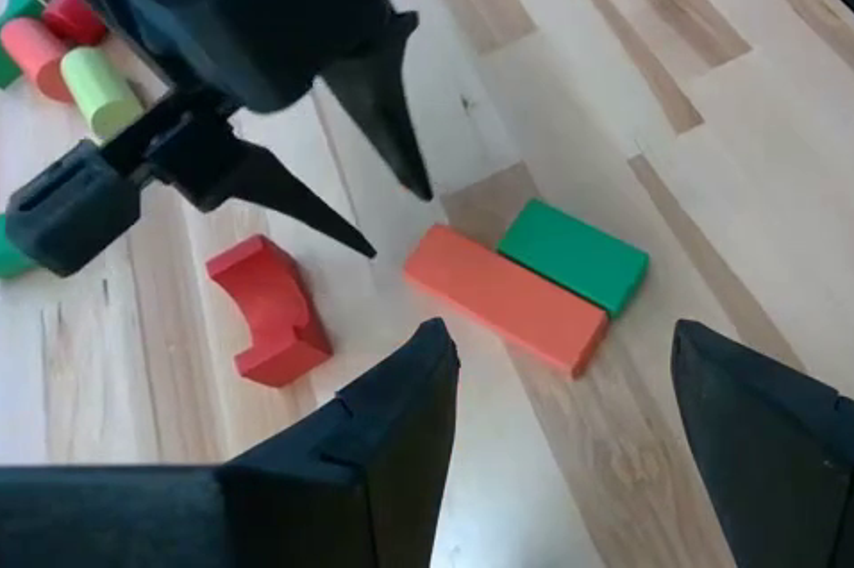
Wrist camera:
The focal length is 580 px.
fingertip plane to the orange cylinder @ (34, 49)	0.275 meters.
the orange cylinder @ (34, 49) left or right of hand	Left.
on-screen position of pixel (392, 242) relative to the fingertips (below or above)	Above.
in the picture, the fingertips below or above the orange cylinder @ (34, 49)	Below.
